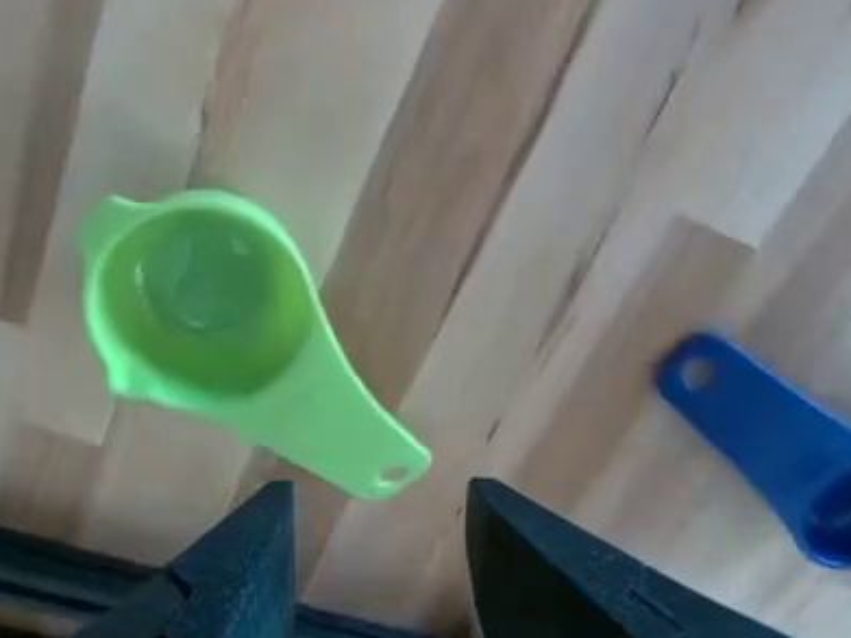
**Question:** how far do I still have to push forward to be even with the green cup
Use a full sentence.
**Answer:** The forward distance from the fingertips along the approach axis to the green cup is 130 millimetres.

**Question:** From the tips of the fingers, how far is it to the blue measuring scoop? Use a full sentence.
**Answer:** The blue measuring scoop lies roughly 226 millimetres from the fingertips.

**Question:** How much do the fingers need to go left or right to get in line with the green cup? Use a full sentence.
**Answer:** To be in line with the green cup, the fingertips should slide 51 millimetres to the left.

